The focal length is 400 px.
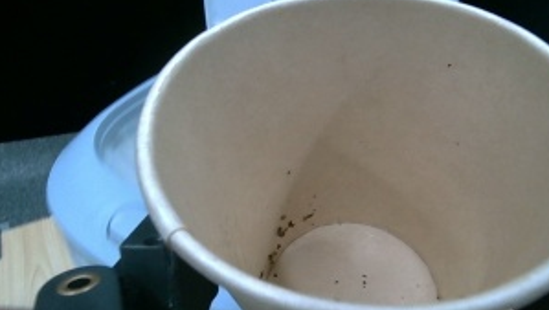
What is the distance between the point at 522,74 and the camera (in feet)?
0.249

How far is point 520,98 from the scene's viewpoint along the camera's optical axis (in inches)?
3.06

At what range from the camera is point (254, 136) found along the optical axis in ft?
0.329

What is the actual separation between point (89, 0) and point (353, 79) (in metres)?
1.373

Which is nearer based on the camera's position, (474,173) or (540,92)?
(540,92)

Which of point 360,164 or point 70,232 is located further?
point 70,232

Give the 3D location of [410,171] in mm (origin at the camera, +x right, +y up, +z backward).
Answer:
(43, -5, -123)

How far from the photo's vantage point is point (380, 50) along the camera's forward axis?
3.76 inches

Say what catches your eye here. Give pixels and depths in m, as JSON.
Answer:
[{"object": "cup", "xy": [371, 173], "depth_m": 0.134}, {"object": "bin", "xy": [98, 186], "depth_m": 0.208}]

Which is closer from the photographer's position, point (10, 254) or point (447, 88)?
point (447, 88)

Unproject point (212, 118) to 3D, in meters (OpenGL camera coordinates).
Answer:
(-0.013, 0.008, -0.087)

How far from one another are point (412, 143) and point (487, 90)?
0.108ft

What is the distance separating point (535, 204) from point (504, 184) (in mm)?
12

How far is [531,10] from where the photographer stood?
126.2cm

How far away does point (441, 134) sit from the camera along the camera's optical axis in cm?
10.2

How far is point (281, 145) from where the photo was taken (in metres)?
0.114

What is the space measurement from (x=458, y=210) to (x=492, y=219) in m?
0.020

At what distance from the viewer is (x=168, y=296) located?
0.072 meters
